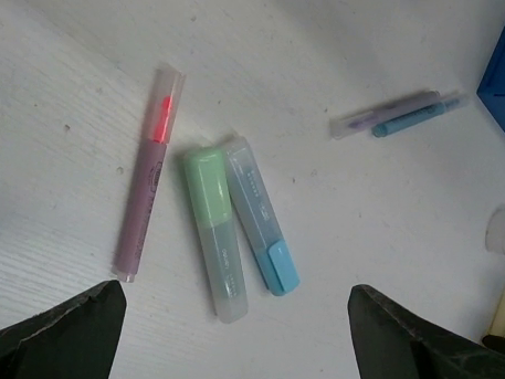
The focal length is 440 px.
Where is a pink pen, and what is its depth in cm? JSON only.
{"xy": [161, 111], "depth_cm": 23.8}
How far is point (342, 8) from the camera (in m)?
0.294
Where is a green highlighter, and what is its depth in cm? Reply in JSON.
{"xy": [206, 172], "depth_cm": 25.0}
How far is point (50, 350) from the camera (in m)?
0.098
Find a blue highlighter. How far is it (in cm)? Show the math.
Position in the image: (248, 189)
Edge pixels: (242, 223), (274, 211)
Apparent size = sqrt((274 - 242)**2 + (223 - 211)**2) = 34 px
Physical size ~ 2.2 cm
Depth = focal length * physical size / apparent size = 440 * 2.2 / 34 = 28.5 cm
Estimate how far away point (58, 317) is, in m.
0.107
